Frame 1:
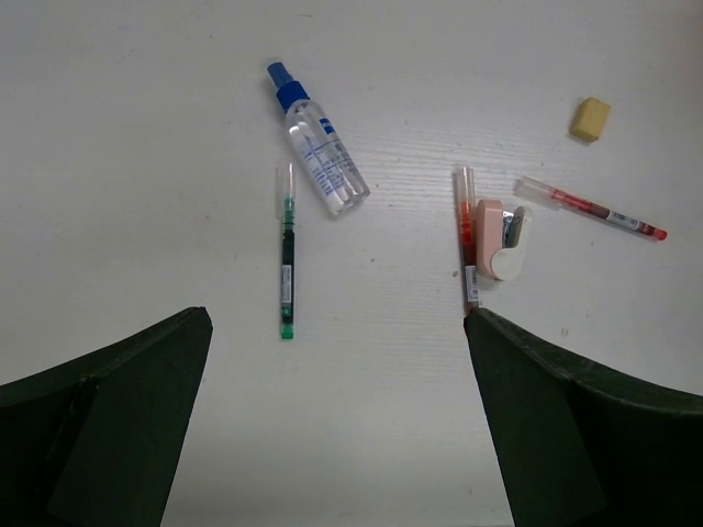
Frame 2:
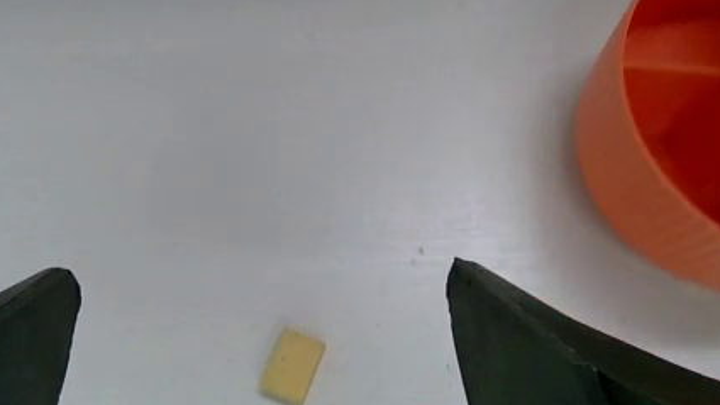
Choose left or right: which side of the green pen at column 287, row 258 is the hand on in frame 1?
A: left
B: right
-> B
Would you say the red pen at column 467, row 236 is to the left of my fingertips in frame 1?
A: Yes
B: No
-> B
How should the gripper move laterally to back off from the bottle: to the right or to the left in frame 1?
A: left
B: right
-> B
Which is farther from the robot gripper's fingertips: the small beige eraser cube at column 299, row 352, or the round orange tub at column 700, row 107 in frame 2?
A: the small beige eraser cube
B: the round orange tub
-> B
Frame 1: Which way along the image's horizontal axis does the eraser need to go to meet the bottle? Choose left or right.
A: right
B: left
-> B
